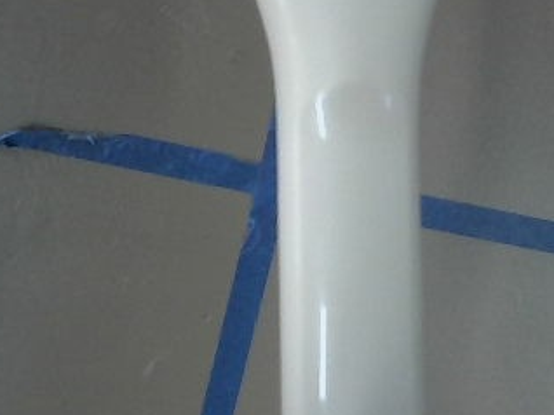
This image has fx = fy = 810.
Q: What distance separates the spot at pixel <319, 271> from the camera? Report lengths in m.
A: ~0.123 meters
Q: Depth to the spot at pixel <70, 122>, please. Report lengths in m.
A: ~0.223 meters
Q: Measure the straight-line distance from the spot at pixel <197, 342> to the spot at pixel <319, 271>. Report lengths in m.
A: ~0.130 meters
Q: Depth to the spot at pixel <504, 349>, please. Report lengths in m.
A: ~0.257 meters
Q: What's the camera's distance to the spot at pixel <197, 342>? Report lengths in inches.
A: ~9.7 inches
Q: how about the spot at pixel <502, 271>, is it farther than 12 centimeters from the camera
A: yep
